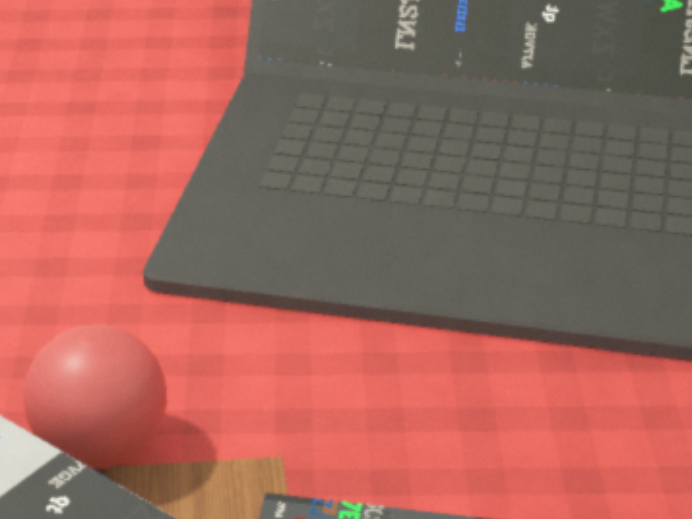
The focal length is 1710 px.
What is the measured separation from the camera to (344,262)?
0.922m

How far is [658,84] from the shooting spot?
105.6 cm

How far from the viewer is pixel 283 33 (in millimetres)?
1092

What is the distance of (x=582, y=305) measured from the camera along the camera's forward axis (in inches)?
35.11

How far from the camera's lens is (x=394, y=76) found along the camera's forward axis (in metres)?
1.082

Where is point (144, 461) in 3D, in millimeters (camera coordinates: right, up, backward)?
(-95, -95, -806)

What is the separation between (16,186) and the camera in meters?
1.004

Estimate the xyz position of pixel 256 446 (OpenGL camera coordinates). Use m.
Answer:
(-0.042, -0.089, -0.816)

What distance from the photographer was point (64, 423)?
0.762 metres

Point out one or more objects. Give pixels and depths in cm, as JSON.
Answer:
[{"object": "ball", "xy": [95, 396], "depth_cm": 75.9}]

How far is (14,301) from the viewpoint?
0.910 metres
